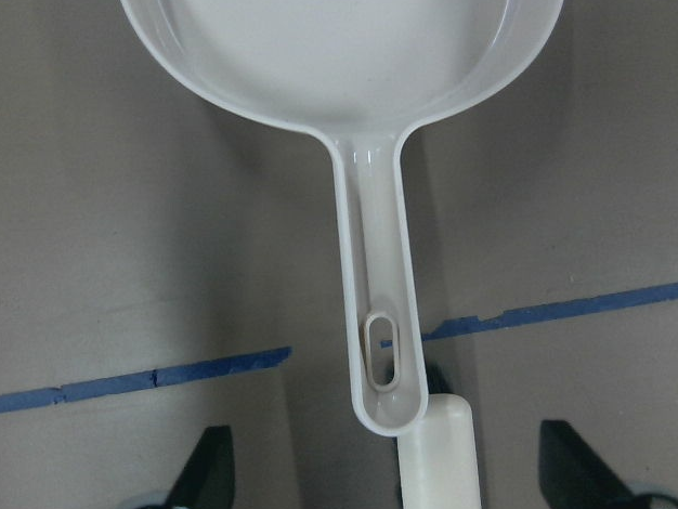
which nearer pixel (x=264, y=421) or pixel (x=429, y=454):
Pixel (x=429, y=454)
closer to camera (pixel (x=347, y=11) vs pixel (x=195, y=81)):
Pixel (x=195, y=81)
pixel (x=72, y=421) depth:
284 mm
